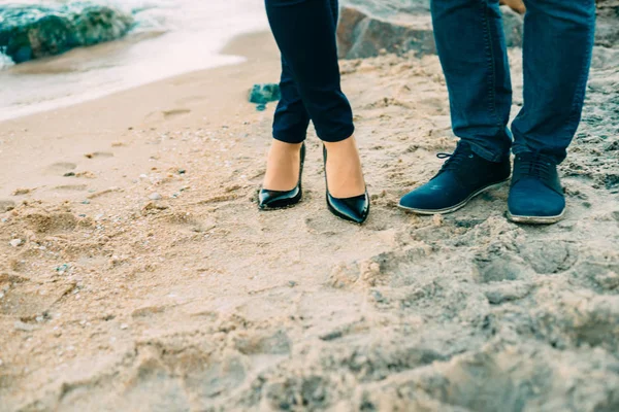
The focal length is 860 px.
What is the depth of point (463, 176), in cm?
171.6
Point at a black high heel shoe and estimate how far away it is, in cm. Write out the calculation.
Position in the image: (347, 204)
Opposite edges: (323, 146), (362, 222)
Size in the image = sqrt((362 - 323)^2 + (222 - 146)^2) = 85 px
Real size ≈ 17.2 cm
Distance = focal length * real size / size in the image = 860 * 17.2 / 85 = 174.0 cm
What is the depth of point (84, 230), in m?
1.783
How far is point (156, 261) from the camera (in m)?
1.641
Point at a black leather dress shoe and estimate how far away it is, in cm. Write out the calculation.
Position in the image: (457, 182)
Opposite edges: (402, 208), (509, 157)
Size in the image = sqrt((509 - 402)^2 + (208 - 157)^2) = 119 px
Real size ≈ 23.7 cm
Distance = focal length * real size / size in the image = 860 * 23.7 / 119 = 171.3 cm
